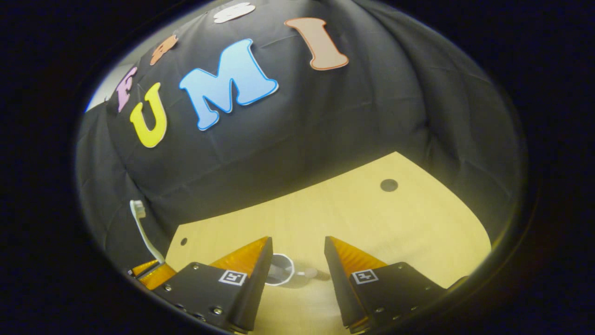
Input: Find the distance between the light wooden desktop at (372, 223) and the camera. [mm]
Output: 316
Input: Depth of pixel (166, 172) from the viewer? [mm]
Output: 599
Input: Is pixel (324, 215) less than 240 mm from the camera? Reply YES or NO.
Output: NO
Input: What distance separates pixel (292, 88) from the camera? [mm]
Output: 405
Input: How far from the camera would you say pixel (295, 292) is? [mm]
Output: 231
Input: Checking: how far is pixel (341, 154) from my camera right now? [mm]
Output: 543
